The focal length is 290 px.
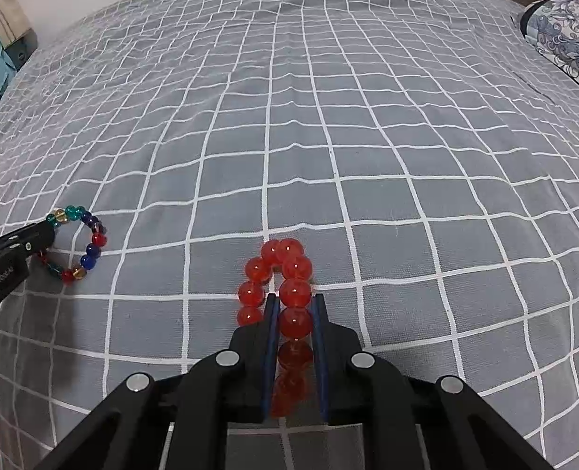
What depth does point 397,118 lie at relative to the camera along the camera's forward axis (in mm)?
235

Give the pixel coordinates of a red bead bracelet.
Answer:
[286, 275]

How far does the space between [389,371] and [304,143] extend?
0.183m

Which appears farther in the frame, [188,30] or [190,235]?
[188,30]

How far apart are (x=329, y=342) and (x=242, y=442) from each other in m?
0.081

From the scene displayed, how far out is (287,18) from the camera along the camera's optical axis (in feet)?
1.461

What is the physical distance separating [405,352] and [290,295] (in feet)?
0.228

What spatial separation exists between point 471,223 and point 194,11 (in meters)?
0.722

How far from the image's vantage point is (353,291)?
0.147m

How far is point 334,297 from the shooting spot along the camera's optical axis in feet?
0.480

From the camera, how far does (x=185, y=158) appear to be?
21.7cm

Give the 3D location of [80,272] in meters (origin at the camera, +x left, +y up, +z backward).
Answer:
(0.143, -0.026, -0.160)

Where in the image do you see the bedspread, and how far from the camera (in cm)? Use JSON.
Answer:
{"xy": [384, 138], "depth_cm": 21.6}

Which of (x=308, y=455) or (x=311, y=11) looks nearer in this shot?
(x=308, y=455)

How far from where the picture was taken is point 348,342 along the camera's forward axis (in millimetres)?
81

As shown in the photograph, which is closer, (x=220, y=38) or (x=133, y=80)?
(x=133, y=80)

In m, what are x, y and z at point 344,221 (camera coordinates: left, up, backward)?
(-0.033, 0.008, -0.170)

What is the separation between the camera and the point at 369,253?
158mm

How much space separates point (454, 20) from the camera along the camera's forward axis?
0.441 meters
